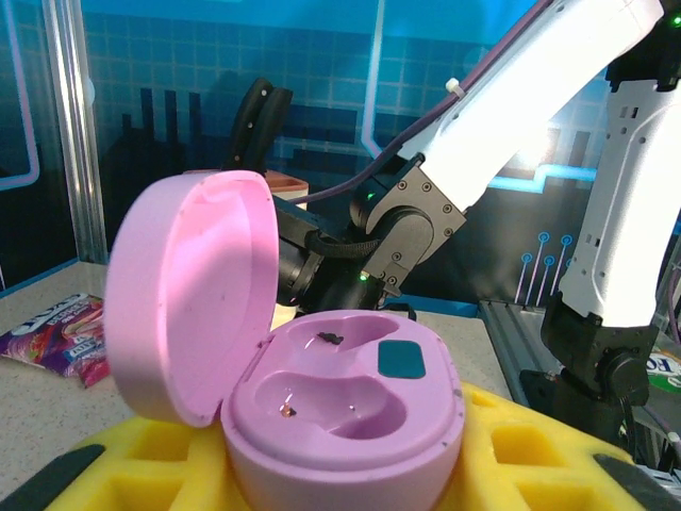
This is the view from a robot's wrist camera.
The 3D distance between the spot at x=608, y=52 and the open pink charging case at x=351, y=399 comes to 12.3 inches.
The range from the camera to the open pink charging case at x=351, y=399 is 2.8 inches.
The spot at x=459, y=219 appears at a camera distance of 11.5 inches.
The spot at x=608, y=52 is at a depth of 10.7 inches.
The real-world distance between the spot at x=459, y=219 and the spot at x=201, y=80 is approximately 21.8 inches.
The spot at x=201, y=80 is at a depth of 26.4 inches.
